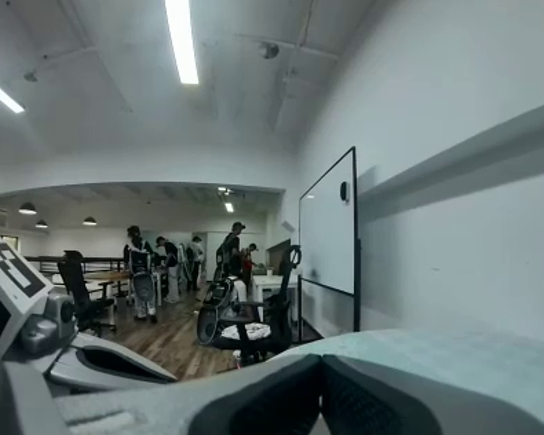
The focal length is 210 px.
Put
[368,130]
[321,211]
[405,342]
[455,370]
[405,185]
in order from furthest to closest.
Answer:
[321,211]
[368,130]
[405,185]
[405,342]
[455,370]

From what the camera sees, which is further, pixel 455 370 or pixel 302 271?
pixel 302 271

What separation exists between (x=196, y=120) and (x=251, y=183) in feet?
4.744

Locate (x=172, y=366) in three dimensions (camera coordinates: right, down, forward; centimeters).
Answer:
(-106.1, 140.4, 172.8)

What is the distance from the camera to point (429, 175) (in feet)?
2.991

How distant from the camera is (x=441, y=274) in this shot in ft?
2.497

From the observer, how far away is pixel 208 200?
5177 mm

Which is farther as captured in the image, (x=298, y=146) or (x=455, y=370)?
(x=298, y=146)

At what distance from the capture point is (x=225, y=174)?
326.7cm

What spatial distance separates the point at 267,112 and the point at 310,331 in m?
3.374

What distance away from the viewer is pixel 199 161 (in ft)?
10.695

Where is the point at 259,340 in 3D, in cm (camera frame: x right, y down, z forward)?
(-12.3, 88.5, 137.5)

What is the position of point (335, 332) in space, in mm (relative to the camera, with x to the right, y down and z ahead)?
(623, 1194, 1881)

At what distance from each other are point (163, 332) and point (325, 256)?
104.06 inches

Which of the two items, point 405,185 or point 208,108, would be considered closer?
point 405,185

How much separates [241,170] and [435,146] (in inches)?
113.02

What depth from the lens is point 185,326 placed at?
9.587ft

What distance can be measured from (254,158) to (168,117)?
1.622 metres

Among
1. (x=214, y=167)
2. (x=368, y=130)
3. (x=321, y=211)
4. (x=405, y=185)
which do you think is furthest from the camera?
(x=214, y=167)

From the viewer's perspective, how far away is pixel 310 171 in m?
2.655

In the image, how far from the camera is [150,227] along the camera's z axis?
4.879m

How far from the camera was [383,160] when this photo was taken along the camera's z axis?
1.123 m

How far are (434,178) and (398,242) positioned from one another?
451 millimetres
